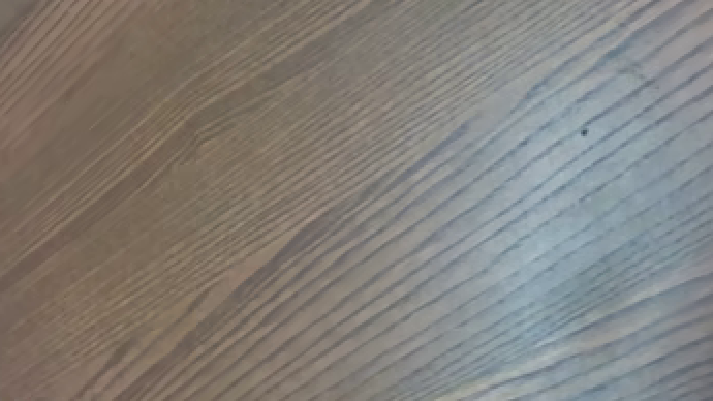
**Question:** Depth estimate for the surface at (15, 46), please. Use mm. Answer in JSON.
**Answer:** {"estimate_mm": 505}

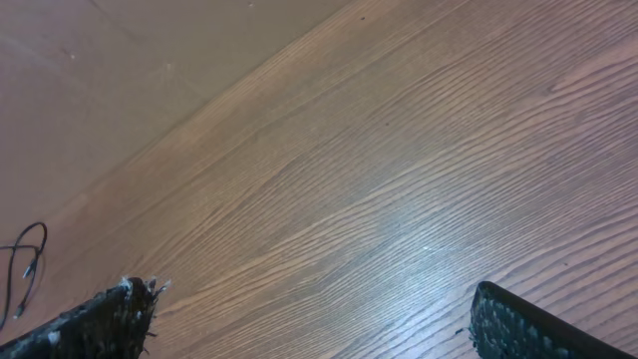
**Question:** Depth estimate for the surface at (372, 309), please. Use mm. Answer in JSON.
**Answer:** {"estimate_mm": 400}

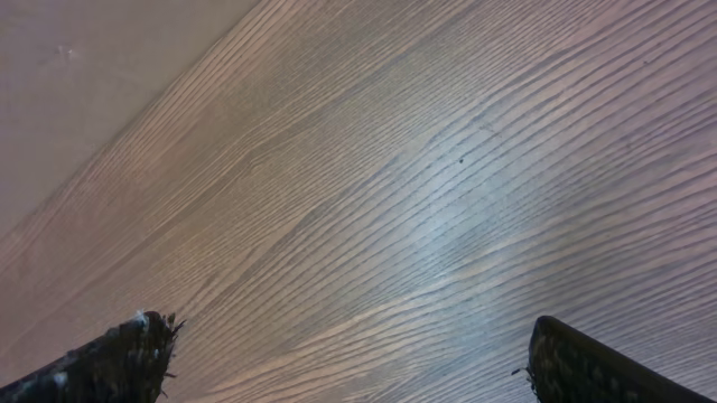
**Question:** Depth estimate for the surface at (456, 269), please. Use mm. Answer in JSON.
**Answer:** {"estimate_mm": 335}

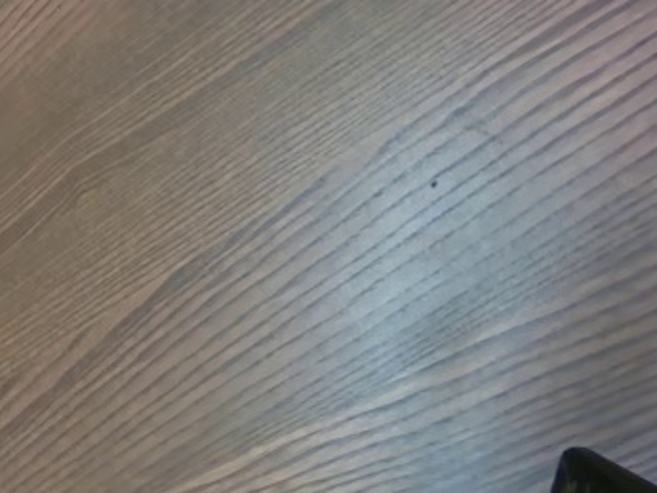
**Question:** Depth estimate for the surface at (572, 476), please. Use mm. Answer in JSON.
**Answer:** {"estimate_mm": 96}

